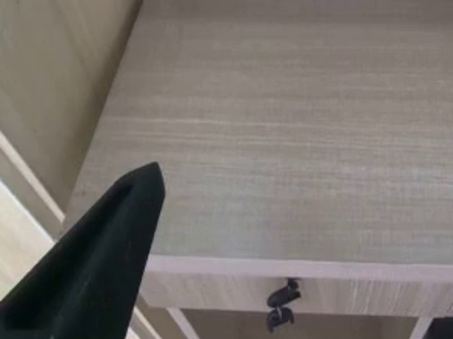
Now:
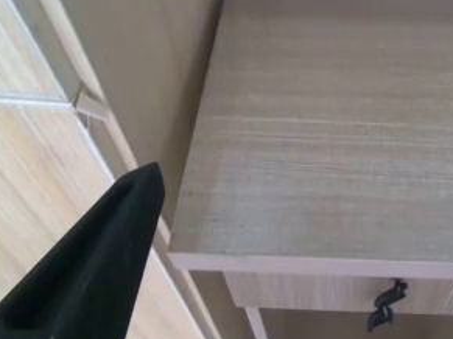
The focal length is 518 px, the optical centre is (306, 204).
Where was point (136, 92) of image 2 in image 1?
[21, 94]
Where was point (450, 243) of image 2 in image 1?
[333, 241]
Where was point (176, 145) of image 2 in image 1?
[79, 146]
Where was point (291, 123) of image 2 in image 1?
[192, 124]
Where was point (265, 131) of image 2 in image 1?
[165, 132]
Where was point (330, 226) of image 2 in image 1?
[217, 225]
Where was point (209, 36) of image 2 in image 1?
[125, 39]
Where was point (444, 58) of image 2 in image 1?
[352, 59]
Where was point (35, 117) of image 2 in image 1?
out of view
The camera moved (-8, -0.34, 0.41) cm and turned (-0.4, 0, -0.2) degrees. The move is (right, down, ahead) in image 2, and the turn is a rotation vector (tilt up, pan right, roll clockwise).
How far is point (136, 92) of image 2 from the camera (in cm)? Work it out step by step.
In image 1: (21, 94)
Lens distortion: small
Corrected for the turn = (21, 94) rotated by (0.4, 0, 0.2) degrees = (21, 89)
Parallax in x = 21 - 136 = -115 px
Pixels from centre = 21 - 306 = -285 px
Depth = (focal length × move right - pixels from centre × move ahead) / parallax = (518 × (-8) - (-285) × 0.41) / (-115) = (-4144 - (-116.85)) / (-115) = -4027.15 / (-115) = 35.0 cm
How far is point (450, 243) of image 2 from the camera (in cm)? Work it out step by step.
In image 1: (333, 241)
Lens distortion: small
Corrected for the turn = (333, 241) rotated by (0.4, 0, 0.2) degrees = (333, 237)
Parallax in x = 333 - 450 = -117 px
Pixels from centre = 333 - 306 = 27 px
Depth = (focal length × move right - pixels from centre × move ahead) / parallax = (518 × (-8) - 27 × 0.41) / (-117) = (-4144 - 11.07) / (-117) = -4155.07 / (-117) = 35.5 cm
